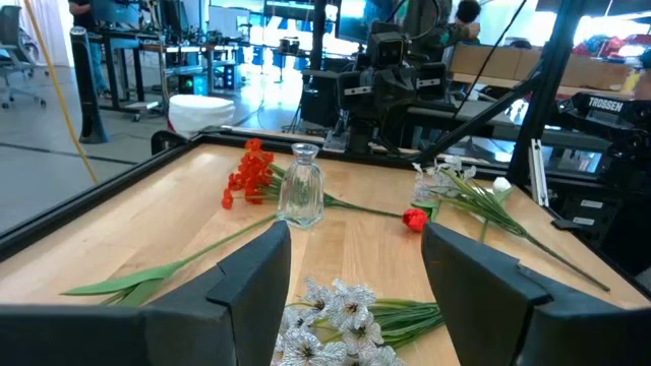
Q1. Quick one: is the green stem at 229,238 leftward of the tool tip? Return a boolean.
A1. true

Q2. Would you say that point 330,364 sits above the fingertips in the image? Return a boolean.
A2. false

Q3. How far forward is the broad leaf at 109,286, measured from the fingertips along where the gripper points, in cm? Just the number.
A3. 15.2

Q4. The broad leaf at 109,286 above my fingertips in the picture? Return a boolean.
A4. false

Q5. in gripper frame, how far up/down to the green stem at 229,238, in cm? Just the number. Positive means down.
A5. 15.3

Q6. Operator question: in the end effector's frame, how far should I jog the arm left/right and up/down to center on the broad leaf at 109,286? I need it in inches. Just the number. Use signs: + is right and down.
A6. [-8.3, 5.2]

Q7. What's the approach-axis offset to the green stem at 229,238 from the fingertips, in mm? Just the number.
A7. 281

